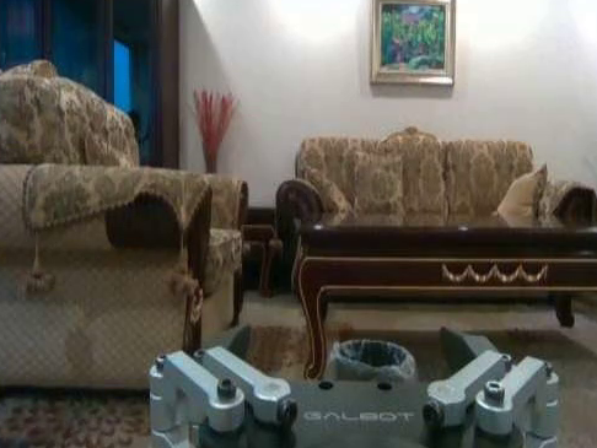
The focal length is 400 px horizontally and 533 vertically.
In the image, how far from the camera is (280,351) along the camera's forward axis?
198.6cm

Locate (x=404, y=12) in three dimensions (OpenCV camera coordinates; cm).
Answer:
(97.7, -145.8, 352.4)

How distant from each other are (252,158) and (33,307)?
2.332m

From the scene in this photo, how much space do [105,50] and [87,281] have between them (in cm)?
234.7

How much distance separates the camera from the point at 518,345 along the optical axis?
6.544ft

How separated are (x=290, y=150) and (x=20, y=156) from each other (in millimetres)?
2383

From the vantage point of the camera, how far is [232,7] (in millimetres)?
3658

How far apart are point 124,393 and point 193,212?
63.5cm

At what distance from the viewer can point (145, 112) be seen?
11.200 ft

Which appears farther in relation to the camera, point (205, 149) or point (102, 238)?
point (205, 149)

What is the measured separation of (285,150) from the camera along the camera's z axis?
12.068 ft

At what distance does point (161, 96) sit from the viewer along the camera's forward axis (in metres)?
3.380

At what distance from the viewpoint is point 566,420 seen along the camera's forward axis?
137.0 centimetres

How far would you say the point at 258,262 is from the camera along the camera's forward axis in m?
2.912

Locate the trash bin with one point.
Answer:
(371, 363)

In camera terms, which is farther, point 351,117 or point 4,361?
point 351,117

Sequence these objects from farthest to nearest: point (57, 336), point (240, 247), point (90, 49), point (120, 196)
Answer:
1. point (90, 49)
2. point (240, 247)
3. point (57, 336)
4. point (120, 196)

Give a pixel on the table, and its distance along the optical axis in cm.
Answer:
[493,264], 161.3 cm

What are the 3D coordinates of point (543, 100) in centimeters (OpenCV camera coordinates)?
(227.0, -86.3, 348.3)
